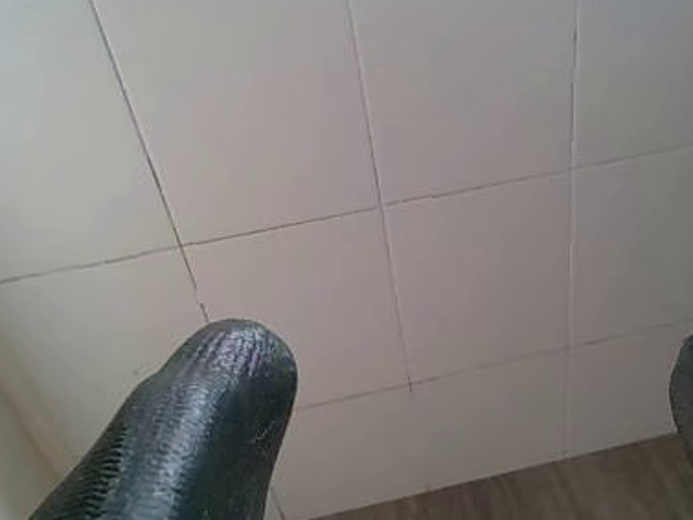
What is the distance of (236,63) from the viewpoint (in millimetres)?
613

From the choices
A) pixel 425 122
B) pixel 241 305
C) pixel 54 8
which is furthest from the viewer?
pixel 241 305

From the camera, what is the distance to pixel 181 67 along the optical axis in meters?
0.611

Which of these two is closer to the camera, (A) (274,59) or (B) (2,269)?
(A) (274,59)

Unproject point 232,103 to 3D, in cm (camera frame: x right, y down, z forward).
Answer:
(-9.3, -12.8, 63.4)

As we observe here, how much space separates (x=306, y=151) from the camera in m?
0.669

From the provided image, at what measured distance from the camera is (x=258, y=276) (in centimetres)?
74.5

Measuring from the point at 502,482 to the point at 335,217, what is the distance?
0.467m

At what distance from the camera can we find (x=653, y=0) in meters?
0.617

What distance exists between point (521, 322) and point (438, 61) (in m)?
0.330

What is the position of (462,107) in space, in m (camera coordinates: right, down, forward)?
(0.103, -0.135, 0.659)

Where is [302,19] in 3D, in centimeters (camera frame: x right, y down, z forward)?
(-3.4, -18.9, 59.7)

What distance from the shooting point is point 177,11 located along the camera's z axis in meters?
0.585

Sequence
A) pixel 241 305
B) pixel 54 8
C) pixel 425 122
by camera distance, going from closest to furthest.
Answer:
1. pixel 54 8
2. pixel 425 122
3. pixel 241 305

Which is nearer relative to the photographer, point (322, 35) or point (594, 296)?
point (322, 35)

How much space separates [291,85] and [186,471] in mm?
585

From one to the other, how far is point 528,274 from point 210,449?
742 millimetres

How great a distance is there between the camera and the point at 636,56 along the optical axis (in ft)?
2.124

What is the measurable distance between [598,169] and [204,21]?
38.8 cm

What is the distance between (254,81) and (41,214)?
0.220 metres

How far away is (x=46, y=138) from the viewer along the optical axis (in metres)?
0.636

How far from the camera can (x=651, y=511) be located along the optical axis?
2.900ft
